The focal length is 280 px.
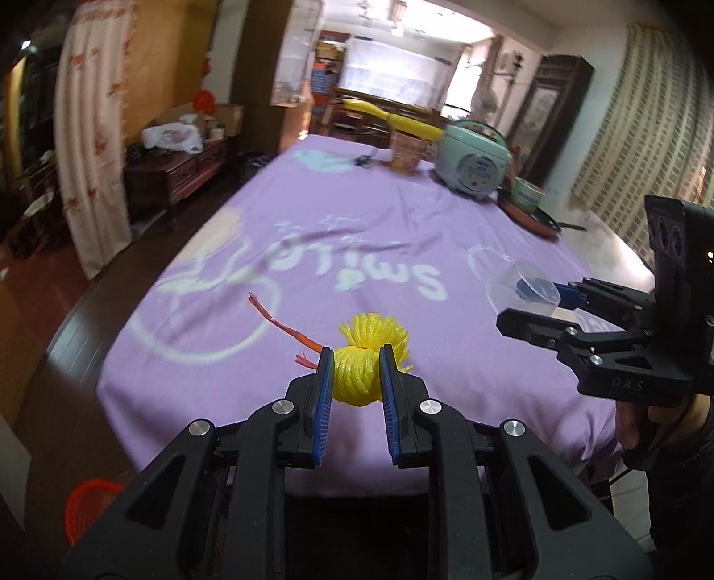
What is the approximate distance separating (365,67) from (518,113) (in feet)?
11.577

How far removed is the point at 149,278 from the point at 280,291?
4.544 feet

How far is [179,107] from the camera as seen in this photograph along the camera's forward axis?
139.8cm

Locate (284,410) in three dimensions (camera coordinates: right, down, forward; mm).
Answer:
(-22, 37, 74)

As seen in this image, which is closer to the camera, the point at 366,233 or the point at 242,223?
the point at 242,223

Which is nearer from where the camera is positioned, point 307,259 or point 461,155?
point 307,259

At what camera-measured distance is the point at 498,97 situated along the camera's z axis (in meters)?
2.031

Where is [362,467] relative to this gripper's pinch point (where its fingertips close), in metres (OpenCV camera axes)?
(0.004, 0.096, 0.035)

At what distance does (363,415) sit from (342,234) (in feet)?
0.851

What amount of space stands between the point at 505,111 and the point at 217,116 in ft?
8.373

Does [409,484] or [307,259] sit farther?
[307,259]

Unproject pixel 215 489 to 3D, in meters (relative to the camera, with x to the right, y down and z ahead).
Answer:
(-0.038, 0.054, 0.050)

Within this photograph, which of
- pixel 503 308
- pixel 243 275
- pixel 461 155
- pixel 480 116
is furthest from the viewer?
pixel 480 116

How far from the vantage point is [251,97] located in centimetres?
185.1

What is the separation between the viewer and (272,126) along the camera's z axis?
203.3 centimetres

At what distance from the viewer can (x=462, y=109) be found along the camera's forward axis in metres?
3.037

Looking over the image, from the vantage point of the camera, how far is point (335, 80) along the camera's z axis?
410.7 cm

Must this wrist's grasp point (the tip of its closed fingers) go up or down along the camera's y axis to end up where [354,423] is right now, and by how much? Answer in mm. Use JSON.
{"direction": "down", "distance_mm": 70}

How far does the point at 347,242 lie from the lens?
379 mm

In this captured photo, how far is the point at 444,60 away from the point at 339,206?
17.477 ft

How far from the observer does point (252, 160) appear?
1.996m

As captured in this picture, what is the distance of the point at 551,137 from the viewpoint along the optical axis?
53.71 inches

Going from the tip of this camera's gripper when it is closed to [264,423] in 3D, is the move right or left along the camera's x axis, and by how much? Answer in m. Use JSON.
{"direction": "left", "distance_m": 0.026}

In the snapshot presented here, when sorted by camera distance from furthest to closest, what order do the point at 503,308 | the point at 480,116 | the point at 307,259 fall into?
the point at 480,116, the point at 307,259, the point at 503,308

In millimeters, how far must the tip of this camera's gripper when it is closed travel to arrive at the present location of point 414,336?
161

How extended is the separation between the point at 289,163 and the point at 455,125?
0.476 m

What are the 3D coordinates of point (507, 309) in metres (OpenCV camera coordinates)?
(0.091, 0.015, 0.148)
